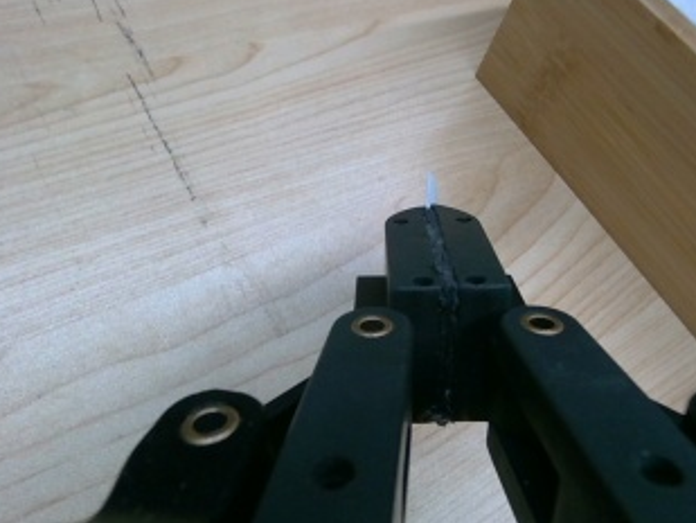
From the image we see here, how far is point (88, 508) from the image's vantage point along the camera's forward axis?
0.127m

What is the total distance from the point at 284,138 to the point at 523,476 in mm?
156

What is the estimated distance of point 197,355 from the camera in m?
0.148

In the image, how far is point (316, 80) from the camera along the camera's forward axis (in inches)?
8.34

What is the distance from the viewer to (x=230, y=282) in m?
0.160

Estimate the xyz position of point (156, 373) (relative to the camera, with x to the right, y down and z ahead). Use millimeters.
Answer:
(-54, 32, 144)

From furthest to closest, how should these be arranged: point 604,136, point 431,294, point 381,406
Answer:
point 604,136, point 431,294, point 381,406

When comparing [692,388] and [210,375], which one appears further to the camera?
[692,388]

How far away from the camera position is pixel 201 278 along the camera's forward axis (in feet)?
0.525

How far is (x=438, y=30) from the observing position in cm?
24.5

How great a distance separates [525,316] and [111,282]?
0.126 metres

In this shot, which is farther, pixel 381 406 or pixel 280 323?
pixel 280 323

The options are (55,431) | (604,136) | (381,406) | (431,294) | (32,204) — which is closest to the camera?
(381,406)

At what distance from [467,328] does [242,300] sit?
0.299 feet

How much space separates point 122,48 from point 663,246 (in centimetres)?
22.7

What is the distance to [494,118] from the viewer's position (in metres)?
0.220

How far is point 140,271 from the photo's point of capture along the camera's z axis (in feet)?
0.519

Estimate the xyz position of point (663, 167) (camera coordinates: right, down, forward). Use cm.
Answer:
(11.5, -3.4, 16.8)

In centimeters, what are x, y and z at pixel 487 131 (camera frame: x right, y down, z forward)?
(6.3, -5.8, 21.5)

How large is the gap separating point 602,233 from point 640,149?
3.9cm

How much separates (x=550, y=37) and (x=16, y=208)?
0.658ft

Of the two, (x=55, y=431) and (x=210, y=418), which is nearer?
(x=210, y=418)

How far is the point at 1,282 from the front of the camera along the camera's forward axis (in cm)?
15.0
